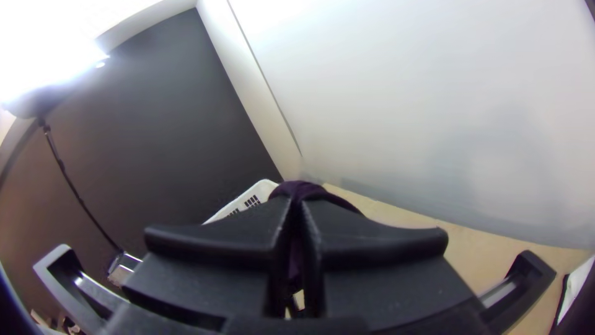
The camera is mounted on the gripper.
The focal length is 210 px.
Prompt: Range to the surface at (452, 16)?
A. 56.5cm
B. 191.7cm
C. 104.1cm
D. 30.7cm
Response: D.

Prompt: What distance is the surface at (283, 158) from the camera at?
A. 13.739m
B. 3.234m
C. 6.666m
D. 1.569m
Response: D.

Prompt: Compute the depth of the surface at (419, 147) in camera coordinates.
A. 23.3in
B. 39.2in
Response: A.

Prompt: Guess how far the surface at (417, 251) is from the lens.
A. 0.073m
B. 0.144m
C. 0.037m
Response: C.

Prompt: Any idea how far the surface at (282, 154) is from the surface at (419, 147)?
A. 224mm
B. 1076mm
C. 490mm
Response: B.

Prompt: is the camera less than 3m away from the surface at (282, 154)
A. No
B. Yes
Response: B.

